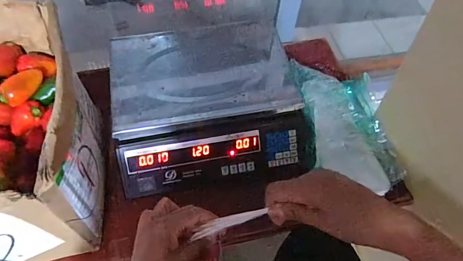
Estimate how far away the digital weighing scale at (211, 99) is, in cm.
66.2
